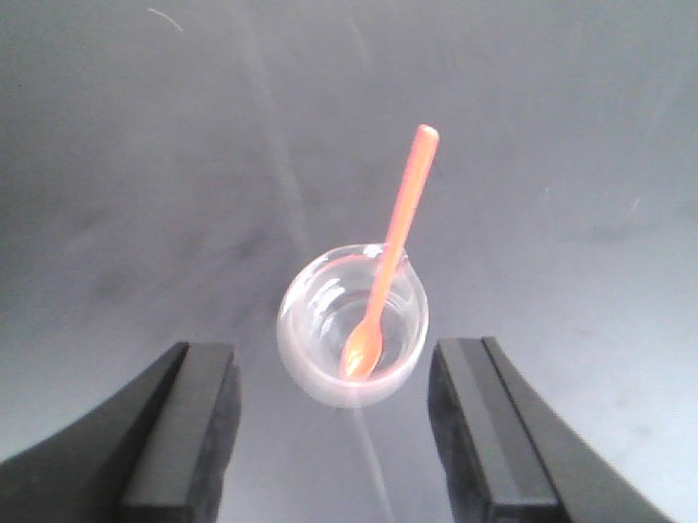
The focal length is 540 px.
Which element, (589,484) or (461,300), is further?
(461,300)

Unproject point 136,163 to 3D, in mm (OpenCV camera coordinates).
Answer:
(-123, -45, 331)

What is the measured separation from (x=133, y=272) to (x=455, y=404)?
0.258m

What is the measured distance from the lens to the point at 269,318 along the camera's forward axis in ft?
0.960

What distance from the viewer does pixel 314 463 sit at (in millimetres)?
269

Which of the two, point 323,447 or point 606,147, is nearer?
point 323,447

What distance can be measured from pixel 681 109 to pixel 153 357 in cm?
31.8

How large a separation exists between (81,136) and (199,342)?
0.161 meters

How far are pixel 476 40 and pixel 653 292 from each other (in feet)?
0.566

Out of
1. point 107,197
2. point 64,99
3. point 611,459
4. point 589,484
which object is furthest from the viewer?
point 64,99

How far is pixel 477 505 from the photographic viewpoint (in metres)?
0.076

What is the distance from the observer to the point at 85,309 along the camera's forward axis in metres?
0.308

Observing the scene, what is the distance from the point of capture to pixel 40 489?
63 mm

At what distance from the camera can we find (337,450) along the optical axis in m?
0.269

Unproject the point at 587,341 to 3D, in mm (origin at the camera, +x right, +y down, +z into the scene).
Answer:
(124, 52, 269)

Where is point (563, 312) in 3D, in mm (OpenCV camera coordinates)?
(114, 38, 274)

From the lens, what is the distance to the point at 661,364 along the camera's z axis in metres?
0.262

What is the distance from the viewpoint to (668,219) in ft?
0.921

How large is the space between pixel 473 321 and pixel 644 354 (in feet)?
0.266

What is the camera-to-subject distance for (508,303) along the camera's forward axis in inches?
10.98

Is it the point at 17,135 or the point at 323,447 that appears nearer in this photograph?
the point at 323,447

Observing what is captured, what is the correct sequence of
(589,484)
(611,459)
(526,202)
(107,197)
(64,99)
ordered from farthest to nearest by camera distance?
(64,99) → (107,197) → (526,202) → (611,459) → (589,484)

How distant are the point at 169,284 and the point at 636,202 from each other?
0.257 metres
